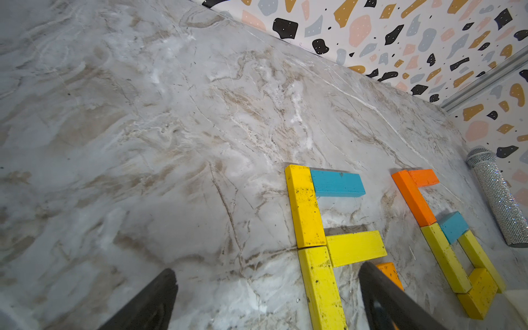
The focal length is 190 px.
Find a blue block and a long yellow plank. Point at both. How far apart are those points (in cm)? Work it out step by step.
Blue block: at (332, 183), depth ≈ 24.3 cm
Long yellow plank: at (327, 314), depth ≈ 16.9 cm
Offset in the image plane ≈ 11.1 cm
Depth offset = 24.3 − 16.9 = 7.4 cm
Straight-line distance = √(offset in the image plane² + depth offset²) = √(11.1² + 7.4²) = 13.3 cm
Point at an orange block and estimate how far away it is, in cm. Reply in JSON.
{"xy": [407, 187], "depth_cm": 31.2}
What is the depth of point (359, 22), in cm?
41.2
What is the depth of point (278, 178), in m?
0.230
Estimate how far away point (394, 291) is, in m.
0.074
